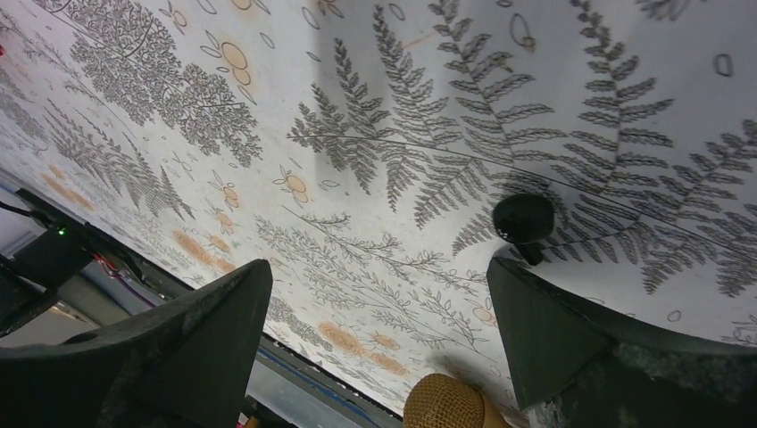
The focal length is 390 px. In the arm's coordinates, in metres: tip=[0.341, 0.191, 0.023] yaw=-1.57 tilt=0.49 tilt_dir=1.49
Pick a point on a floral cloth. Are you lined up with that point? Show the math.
Floral cloth: at (401, 135)
Spot straight below the gripper: (404, 228)
Gap right in the picture ≈ -0.002 m
Gap up in the picture ≈ 0.047 m
Picture right, in the arm's axes = (cos(yaw), sin(yaw)) = (cos(-1.57), sin(-1.57)) = (0.001, -1.000)
Picture up, in the arm's axes = (-sin(yaw), cos(yaw)) = (1.000, 0.001)
Move = gap right × picture right + gap up × picture up = -0.002 × (0.001, -1.000) + 0.047 × (1.000, 0.001) = (0.047, 0.002) m
Target = tip + move = (0.341, 0.191) + (0.047, 0.002) = (0.388, 0.193) m
Distance to move = √(0.047² + 0.002²) = 0.047 m
Lined up (within 0.02 m)? 0.047 ≥ 0.02, so no
